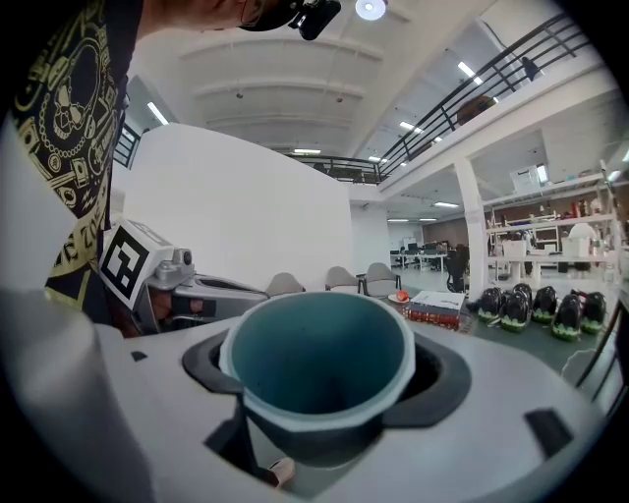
Operator: depth from camera for the spot at (244, 160)
(in m)
Robot: 1.81 metres
Operator: Determine whether the spot at (229, 252) or the spot at (319, 219) is closer to the camera.
Robot: The spot at (229, 252)
Operator: What is the true 3D distance from the spot at (244, 160) to the spot at (266, 196)? (in m)
Robot: 0.67 metres
Operator: Can you estimate how far the spot at (230, 126) is from the spot at (319, 219)? (in m)
Robot: 6.24 metres
Operator: What distance is the spot at (266, 196) from the camera at? (in m)
Robot: 1.89 metres
Operator: What is the depth value of the spot at (241, 193)? (in m)
Robot: 1.80 metres
